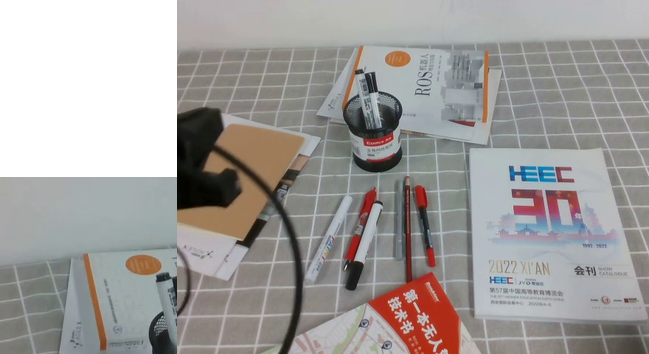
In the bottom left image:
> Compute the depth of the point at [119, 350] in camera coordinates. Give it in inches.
Around 22.0 in
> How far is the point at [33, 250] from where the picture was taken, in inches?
Around 28.5 in
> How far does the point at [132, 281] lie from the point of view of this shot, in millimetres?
Around 658 mm
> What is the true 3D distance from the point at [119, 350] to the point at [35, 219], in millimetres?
Around 243 mm
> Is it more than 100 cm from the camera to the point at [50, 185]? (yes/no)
No
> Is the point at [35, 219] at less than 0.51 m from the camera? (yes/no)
No
